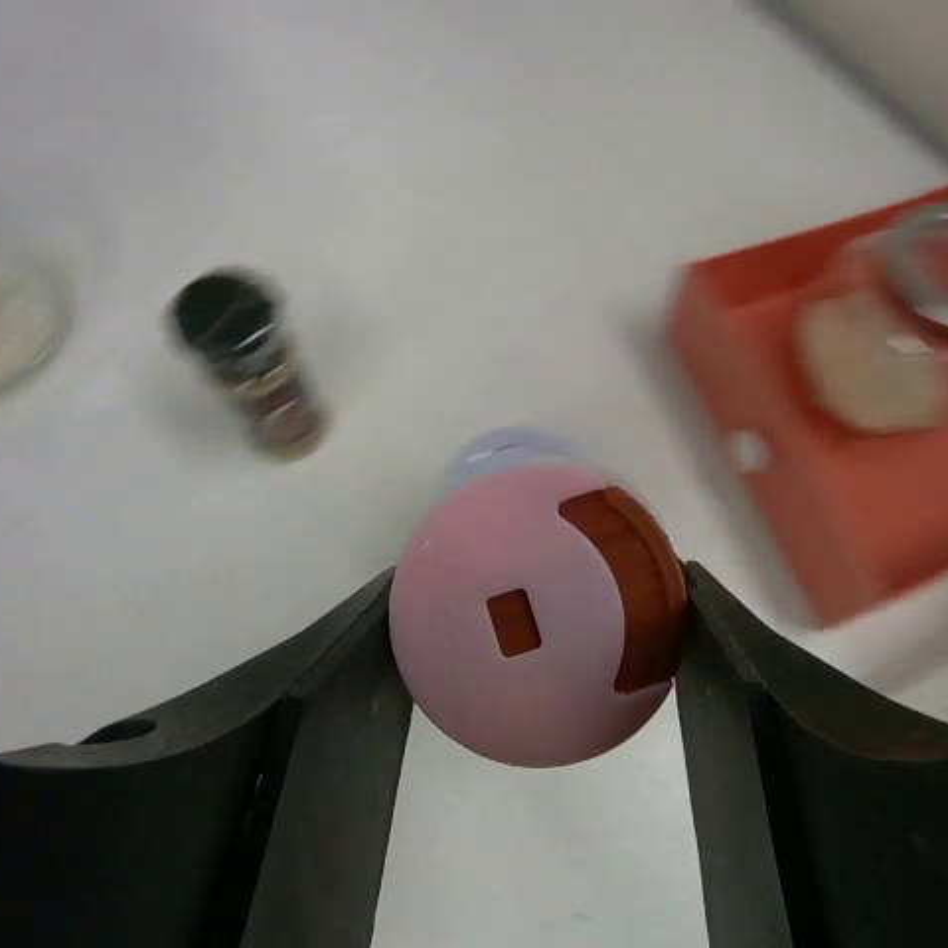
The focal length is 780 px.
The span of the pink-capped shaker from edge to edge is 4.6 centimeters.
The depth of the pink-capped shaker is 11.8 centimeters.
